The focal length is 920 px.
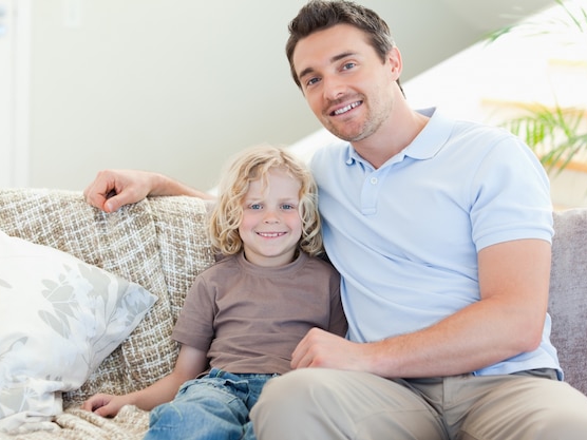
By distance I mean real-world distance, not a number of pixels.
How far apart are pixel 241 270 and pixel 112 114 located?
2273mm

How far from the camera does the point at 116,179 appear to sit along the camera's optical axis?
2.14 meters

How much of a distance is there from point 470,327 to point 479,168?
1.09ft

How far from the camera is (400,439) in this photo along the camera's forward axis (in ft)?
5.27

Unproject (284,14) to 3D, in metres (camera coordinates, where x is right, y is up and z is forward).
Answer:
(-0.04, 0.98, 4.35)

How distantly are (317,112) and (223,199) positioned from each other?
29 cm

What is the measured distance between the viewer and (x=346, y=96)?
1.98m

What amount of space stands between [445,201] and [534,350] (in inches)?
13.3

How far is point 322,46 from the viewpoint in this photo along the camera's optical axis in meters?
2.00

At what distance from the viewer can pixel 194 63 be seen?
4249 millimetres

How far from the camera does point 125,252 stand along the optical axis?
2115 millimetres

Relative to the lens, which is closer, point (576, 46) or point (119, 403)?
point (119, 403)

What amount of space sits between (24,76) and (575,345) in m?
2.79

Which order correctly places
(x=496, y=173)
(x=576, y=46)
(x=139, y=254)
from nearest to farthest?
(x=496, y=173)
(x=139, y=254)
(x=576, y=46)

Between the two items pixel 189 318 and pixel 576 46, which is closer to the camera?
pixel 189 318

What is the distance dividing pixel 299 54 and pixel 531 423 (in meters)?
0.98

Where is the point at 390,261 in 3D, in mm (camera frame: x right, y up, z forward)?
(198, -84, 1879)

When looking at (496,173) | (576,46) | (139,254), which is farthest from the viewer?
(576,46)

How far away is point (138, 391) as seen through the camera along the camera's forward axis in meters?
1.98

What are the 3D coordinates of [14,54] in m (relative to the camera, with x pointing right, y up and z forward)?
(-1.20, 0.71, 3.95)

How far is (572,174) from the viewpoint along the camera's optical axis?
11.5ft

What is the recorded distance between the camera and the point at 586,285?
6.65 feet

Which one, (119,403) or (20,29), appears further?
(20,29)
